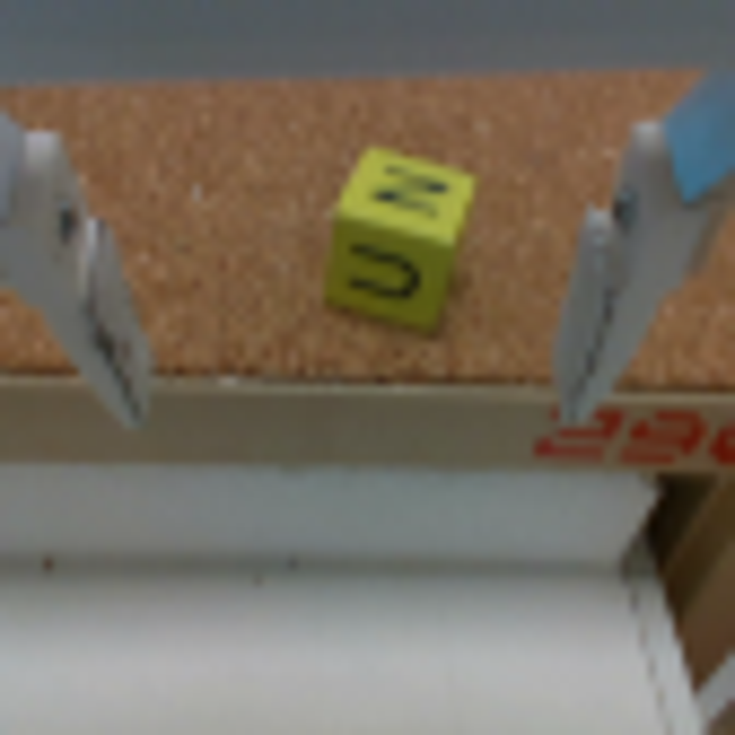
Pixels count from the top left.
Operator: How far back from point 704,424 is point 345,555 along the optical axis? [cm] No need to be exact. Format: JSON
Robot: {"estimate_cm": 6}
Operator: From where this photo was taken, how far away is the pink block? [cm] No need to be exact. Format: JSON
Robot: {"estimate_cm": null}
Operator: Estimate the distance between the camera and point 56,494. [cm] No need to be exact. Format: JSON
Robot: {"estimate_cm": 31}
Operator: Camera distance of the yellow block? [cm] No need to be exact. Format: JSON
Robot: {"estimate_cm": 26}
